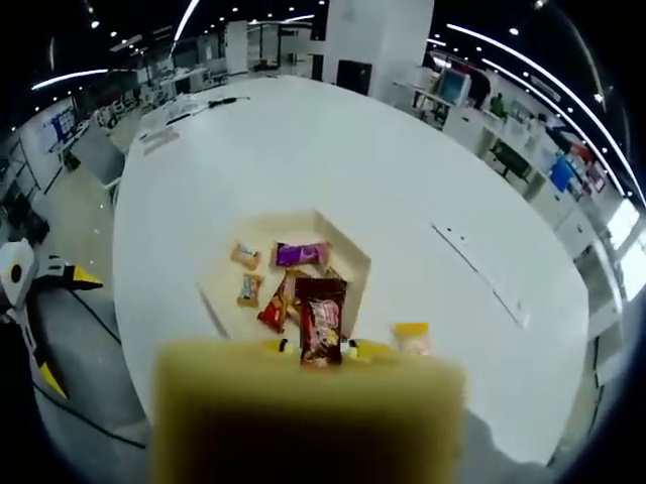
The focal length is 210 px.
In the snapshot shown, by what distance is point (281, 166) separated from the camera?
43.4 cm

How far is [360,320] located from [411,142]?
60.6 centimetres

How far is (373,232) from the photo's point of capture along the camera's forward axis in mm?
343

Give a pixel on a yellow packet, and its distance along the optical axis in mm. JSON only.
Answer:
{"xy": [411, 336], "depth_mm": 232}

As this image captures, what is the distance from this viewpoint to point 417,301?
274 mm

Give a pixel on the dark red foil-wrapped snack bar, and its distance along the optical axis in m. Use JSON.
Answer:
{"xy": [321, 321], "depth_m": 0.137}

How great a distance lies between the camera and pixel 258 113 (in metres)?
0.653

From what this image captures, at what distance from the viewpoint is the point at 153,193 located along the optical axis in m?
0.370

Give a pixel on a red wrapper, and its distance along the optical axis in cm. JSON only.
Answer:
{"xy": [275, 311], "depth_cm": 23.5}

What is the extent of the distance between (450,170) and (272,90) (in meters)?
0.995

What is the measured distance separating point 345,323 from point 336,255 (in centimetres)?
10.0

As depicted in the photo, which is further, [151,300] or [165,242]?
[165,242]

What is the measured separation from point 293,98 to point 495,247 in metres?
0.970

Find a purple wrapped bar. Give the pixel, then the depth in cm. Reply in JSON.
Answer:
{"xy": [301, 253], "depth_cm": 27.7}

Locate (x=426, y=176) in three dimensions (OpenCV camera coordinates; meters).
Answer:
(0.271, -0.179, 0.471)

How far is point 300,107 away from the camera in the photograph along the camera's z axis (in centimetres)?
70.9

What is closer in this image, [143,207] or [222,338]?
[222,338]

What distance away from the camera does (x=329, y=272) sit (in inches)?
10.62

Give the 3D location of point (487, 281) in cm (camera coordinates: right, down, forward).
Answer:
(30.9, 6.4, 30.0)

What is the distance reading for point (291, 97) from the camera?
0.811 metres

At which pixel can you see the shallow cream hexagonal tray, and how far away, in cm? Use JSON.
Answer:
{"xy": [338, 242], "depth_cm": 29.6}

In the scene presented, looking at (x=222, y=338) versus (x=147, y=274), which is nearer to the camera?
(x=222, y=338)
